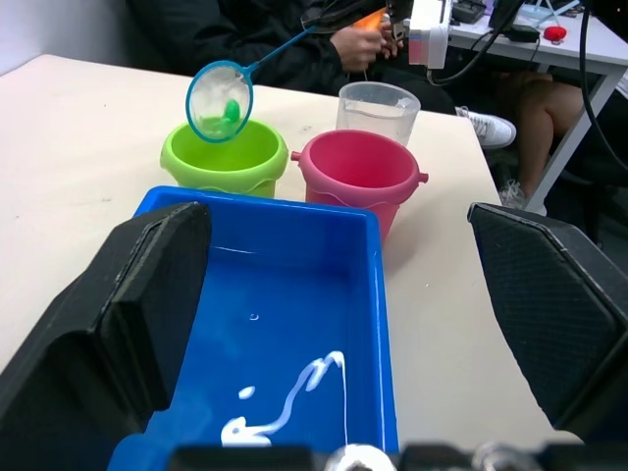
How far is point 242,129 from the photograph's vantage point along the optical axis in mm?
379

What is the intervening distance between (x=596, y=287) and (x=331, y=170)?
333 mm

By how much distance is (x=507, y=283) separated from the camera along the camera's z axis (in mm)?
83

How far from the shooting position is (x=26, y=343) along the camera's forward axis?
0.055m

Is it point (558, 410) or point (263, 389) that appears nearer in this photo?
point (558, 410)

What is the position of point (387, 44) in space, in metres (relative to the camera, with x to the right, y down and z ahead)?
(0.160, -0.427, 0.851)

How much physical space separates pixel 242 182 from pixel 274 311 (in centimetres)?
11.3

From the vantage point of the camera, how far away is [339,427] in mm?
242

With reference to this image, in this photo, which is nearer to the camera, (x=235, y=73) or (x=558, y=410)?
(x=558, y=410)

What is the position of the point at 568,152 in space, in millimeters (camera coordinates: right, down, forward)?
(821, -269, 1228)

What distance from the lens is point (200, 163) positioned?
0.381m

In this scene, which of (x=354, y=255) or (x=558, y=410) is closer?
(x=558, y=410)

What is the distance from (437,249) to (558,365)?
0.342 m

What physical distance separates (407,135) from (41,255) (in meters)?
0.376

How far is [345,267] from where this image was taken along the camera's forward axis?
0.334 metres

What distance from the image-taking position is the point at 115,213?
38.9 centimetres

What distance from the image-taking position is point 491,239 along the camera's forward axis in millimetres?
91
